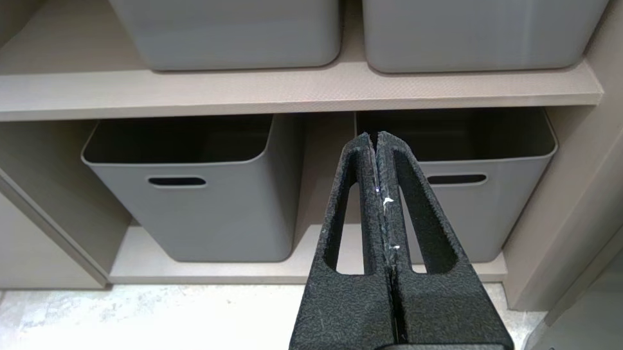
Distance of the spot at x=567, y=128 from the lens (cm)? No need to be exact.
Approximately 48 cm

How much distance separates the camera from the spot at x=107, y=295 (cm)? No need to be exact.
Approximately 82 cm

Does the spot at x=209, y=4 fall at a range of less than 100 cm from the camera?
Yes

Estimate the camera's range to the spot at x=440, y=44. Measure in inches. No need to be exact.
Approximately 16 in

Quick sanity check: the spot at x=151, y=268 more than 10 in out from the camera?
Yes

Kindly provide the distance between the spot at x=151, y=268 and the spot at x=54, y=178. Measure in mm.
Approximately 240 mm

